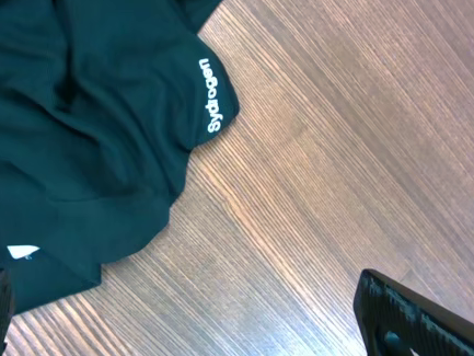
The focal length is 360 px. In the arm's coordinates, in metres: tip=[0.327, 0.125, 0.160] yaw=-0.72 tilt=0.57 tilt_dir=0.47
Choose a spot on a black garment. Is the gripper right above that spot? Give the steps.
Black garment: pixel (34, 89)
Spot straight below the gripper: (137, 231)
Offset right in the image ≈ -0.062 m
Offset up in the image ≈ 0.084 m
Image right, in the arm's axes = (cos(yaw), sin(yaw)) = (cos(-0.72), sin(-0.72)) = (0.752, -0.659)
Image up, in the arm's axes = (-sin(yaw), cos(yaw)) = (0.659, 0.752)
Move = offset right * image right + offset up * image up = -0.062 * (0.752, -0.659) + 0.084 * (0.659, 0.752) = (0.009, 0.104) m
Goal = tip + move = (0.327, 0.125) + (0.009, 0.104) = (0.336, 0.229) m
Distance to move = sqrt(0.009^2 + 0.104^2) = 0.104 m
Lined up (within 0.02 m)? 0.104 >= 0.02, so no
